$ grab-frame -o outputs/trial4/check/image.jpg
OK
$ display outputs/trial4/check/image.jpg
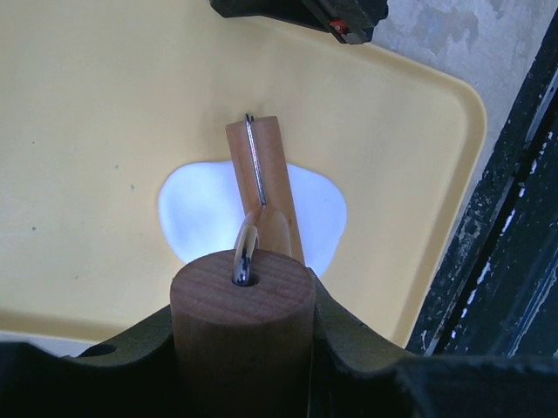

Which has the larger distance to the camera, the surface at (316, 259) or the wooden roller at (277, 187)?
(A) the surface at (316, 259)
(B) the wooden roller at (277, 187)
A

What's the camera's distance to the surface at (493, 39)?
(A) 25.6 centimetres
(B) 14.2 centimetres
A

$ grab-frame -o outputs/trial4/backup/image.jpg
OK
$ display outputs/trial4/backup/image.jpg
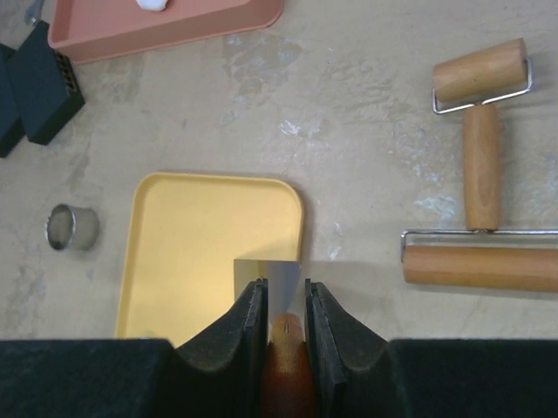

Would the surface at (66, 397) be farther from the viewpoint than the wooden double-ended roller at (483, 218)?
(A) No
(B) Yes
A

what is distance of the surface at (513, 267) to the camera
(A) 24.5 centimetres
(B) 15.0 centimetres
A

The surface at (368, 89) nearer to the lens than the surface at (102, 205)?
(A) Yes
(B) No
A

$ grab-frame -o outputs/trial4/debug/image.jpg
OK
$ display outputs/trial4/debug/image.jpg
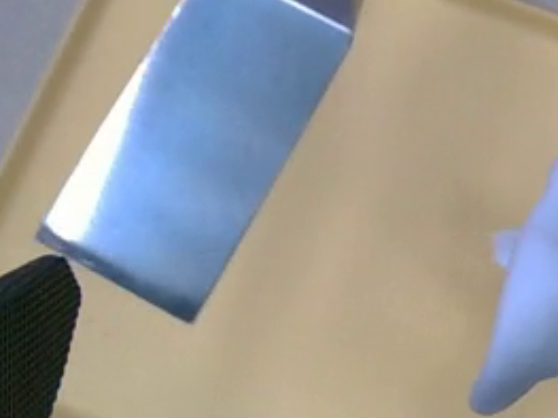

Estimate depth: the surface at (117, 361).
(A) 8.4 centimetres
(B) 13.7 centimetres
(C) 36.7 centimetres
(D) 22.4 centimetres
C

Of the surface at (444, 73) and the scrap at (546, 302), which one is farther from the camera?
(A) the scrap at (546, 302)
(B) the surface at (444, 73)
B

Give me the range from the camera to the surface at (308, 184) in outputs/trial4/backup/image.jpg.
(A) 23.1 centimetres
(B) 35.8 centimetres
B

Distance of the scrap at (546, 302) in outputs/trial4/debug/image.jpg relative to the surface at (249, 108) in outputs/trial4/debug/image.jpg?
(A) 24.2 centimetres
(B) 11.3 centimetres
A

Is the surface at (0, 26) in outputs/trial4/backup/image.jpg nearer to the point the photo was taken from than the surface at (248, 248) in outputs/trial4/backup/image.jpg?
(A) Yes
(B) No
B

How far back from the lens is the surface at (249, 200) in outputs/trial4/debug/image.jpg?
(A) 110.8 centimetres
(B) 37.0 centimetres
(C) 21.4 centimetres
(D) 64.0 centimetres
B

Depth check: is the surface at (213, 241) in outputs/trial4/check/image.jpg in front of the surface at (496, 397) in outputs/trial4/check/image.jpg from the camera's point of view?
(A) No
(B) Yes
A

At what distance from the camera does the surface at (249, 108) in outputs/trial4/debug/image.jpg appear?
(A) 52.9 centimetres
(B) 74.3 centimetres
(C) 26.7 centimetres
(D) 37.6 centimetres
D

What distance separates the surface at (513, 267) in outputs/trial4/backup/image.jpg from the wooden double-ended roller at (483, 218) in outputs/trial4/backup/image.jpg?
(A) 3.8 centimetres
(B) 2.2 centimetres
A

